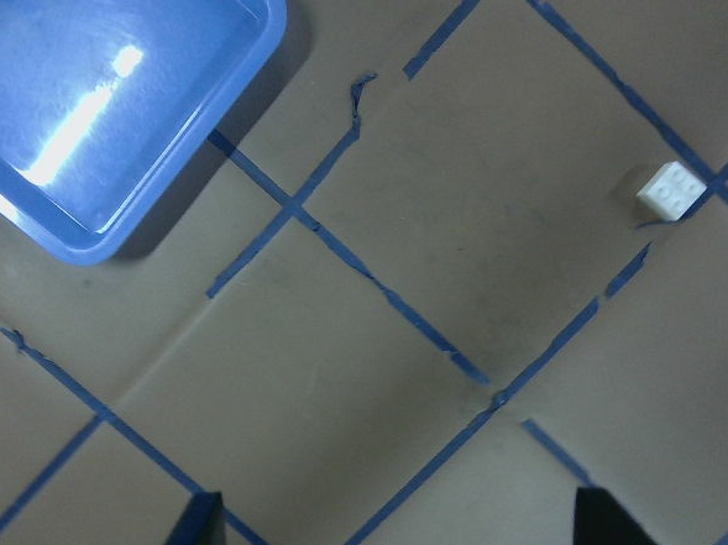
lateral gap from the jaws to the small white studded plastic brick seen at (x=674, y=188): Right 23 cm.
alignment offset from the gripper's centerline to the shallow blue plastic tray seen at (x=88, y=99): Left 22 cm / up 18 cm.
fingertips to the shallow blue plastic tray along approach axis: 31 cm.
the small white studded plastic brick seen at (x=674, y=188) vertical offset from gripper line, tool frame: Up 11 cm.
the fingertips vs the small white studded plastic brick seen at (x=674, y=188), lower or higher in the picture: Lower.
